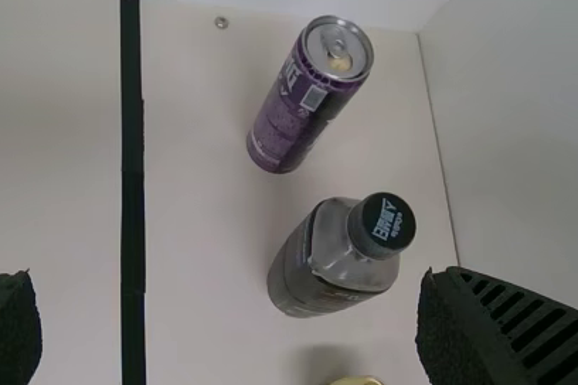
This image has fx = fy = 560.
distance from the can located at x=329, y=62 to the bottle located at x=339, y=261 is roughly 139mm
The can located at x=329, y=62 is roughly 54mm across.
